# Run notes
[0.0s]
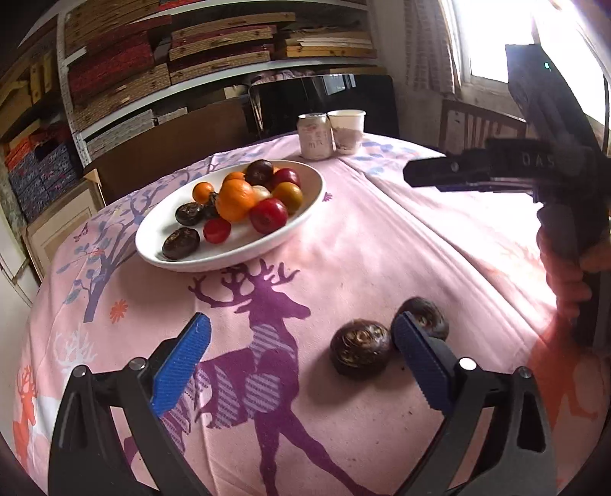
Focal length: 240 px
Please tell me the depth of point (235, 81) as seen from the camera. approx. 103.6 cm
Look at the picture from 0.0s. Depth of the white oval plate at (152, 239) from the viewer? approx. 26.3 cm
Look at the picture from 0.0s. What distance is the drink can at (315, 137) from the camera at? approx. 40.5 cm
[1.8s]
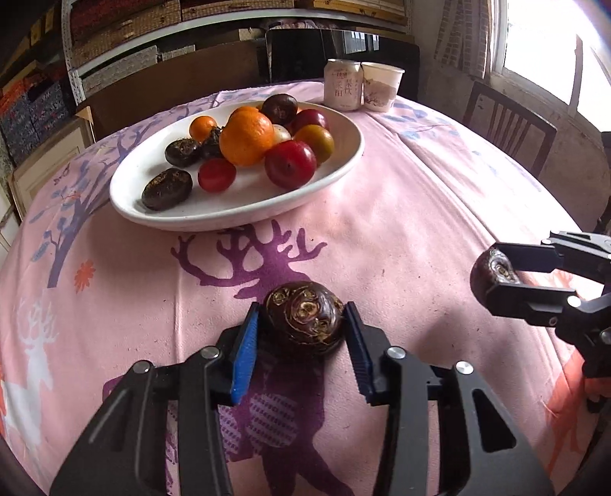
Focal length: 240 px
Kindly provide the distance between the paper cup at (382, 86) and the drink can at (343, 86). approx. 6.6 cm
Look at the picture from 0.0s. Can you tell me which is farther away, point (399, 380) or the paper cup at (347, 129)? the paper cup at (347, 129)
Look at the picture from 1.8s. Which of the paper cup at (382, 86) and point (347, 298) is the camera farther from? the paper cup at (382, 86)
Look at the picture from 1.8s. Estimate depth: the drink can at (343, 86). approx. 30.2 cm
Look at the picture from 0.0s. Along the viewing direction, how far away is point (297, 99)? approx. 103.5 cm
